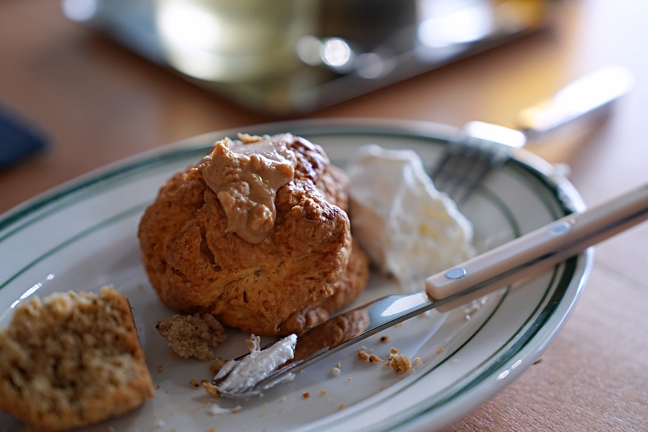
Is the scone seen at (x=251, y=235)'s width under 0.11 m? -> Yes
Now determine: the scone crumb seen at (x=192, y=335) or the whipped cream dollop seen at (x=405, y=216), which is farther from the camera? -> The whipped cream dollop
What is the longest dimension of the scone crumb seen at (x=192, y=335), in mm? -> Approx. 22 mm
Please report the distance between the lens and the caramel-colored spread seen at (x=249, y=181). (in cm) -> Approx. 27.2 cm
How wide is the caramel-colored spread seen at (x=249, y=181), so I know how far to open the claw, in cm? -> Approx. 2.6 cm
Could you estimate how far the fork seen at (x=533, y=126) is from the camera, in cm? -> Approx. 40.3 cm
